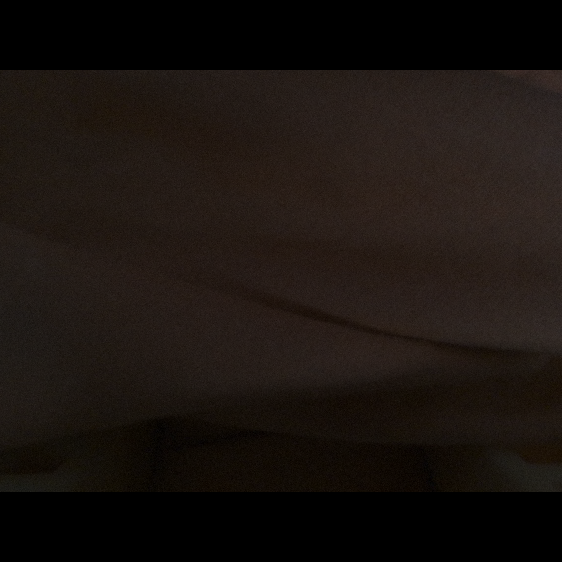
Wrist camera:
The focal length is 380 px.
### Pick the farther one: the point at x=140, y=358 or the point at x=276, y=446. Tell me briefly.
It's the point at x=276, y=446.

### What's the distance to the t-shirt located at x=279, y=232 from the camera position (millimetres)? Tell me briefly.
Approximately 76 mm.

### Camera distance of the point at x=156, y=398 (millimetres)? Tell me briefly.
64 mm, roughly.

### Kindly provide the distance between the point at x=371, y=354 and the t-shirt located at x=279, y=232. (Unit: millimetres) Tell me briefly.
It comes to 29 mm.

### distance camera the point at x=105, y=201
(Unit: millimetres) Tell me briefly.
About 78 mm.

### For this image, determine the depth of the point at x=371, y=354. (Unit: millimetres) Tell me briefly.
That's 67 mm.

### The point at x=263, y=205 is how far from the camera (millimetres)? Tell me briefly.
78 mm, roughly.

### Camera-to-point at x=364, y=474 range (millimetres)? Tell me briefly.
Looks like 83 mm.

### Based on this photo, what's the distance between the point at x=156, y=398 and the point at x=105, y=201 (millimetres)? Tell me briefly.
It comes to 41 mm.

